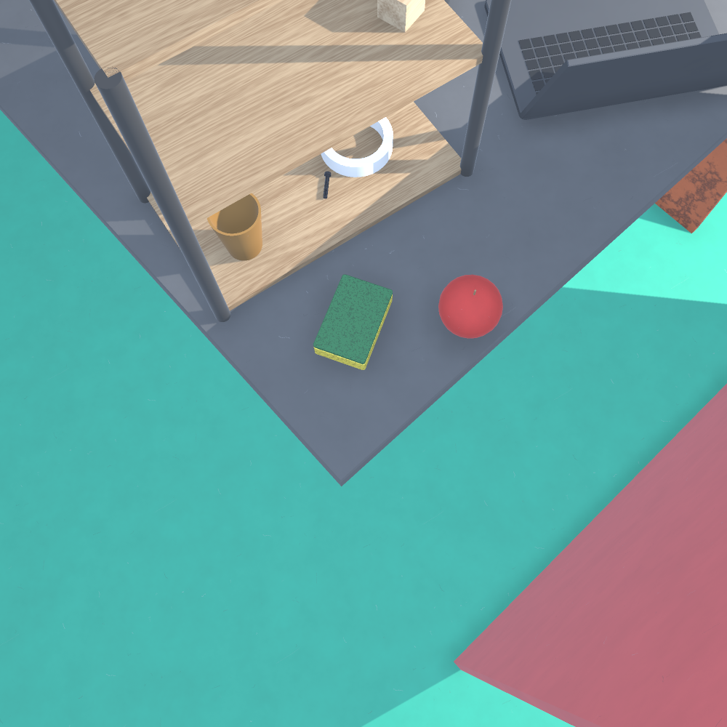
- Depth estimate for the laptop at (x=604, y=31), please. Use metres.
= 1.092
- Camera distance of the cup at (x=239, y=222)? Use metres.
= 0.972
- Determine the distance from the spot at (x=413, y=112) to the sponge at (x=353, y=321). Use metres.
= 0.339
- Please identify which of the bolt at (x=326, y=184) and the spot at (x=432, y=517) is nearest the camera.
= bolt at (x=326, y=184)
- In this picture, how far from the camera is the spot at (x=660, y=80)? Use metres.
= 0.981
